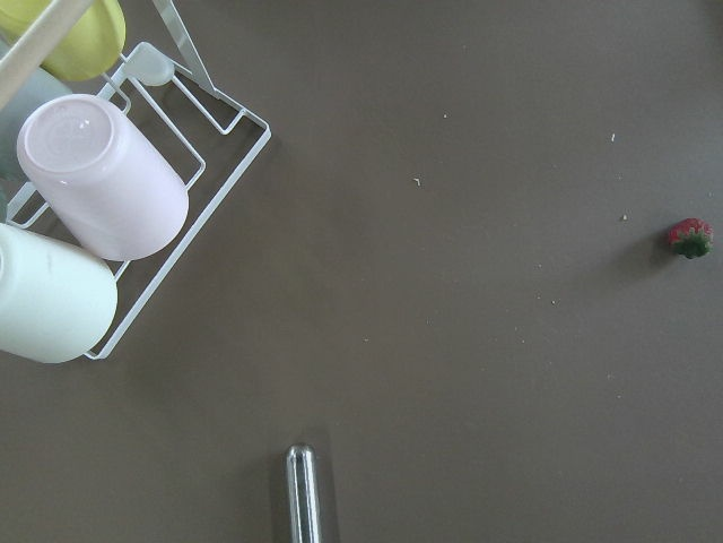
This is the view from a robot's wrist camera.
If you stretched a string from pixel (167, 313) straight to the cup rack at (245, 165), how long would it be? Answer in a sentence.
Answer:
The distance from pixel (167, 313) to the cup rack at (245, 165) is 134 mm.
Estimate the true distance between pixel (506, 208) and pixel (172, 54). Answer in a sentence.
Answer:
Pixel (172, 54) lies at a distance from pixel (506, 208) of about 309 mm.
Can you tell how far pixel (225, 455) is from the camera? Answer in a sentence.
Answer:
Pixel (225, 455) lies at roughly 399 mm from the camera.
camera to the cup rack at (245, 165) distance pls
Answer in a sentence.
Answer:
Looking through the camera, the cup rack at (245, 165) is about 430 mm away.
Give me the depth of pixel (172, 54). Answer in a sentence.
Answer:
Along the camera's viewing axis, pixel (172, 54) is 442 mm out.
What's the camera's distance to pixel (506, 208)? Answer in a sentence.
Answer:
Along the camera's viewing axis, pixel (506, 208) is 439 mm out.
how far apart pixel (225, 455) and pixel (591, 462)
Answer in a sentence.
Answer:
The actual distance between pixel (225, 455) and pixel (591, 462) is close to 284 mm.
